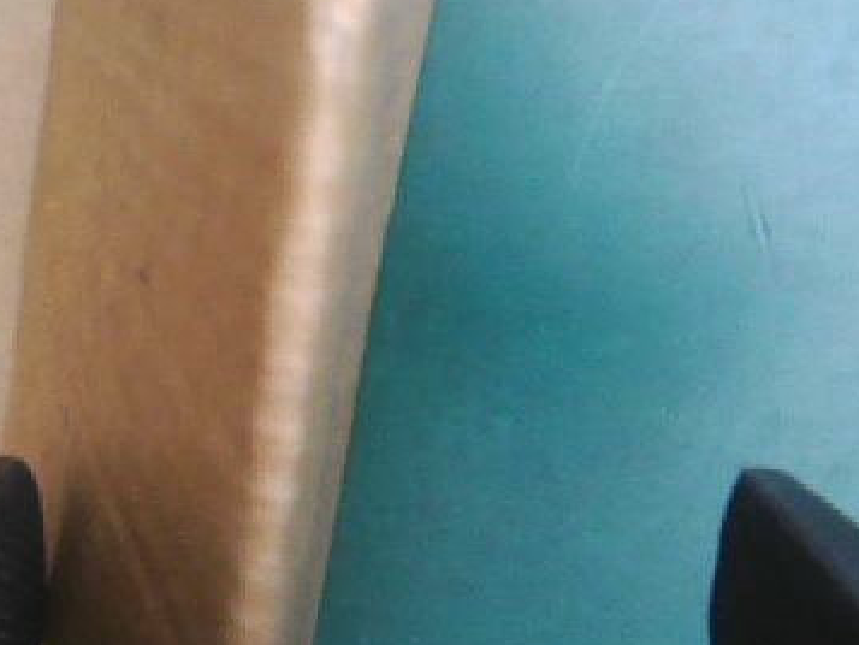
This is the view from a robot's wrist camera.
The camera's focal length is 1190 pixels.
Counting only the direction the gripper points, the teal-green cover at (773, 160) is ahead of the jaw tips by 6 centimeters.
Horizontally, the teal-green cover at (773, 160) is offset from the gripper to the right.
